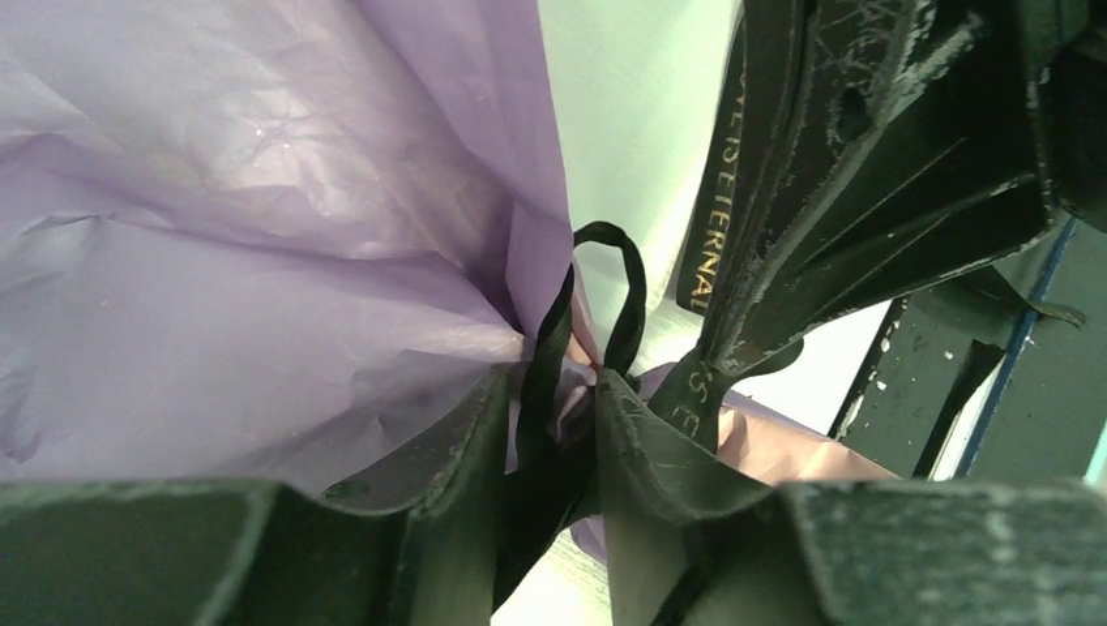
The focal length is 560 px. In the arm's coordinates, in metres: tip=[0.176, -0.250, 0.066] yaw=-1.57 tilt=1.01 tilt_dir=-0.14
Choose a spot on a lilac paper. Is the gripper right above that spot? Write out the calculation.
Lilac paper: at (379, 261)
Going straight down, the gripper lands at: (550, 382)
Offset right in the picture: about -0.046 m
Offset up in the picture: about 0.034 m
Picture right, in the arm's axes = (cos(yaw), sin(yaw)) = (cos(-1.57), sin(-1.57)) = (0.001, -1.000)
Picture up, in the arm's axes = (-sin(yaw), cos(yaw)) = (1.000, 0.001)
Move = offset right * picture right + offset up * picture up = -0.046 * (0.001, -1.000) + 0.034 * (1.000, 0.001) = (0.034, 0.046) m
Target = tip + move = (0.176, -0.250) + (0.034, 0.046) = (0.210, -0.204) m
Distance to move = sqrt(0.034^2 + 0.046^2) = 0.057 m
Lined up (within 0.02 m)? 0.057 >= 0.02, so no
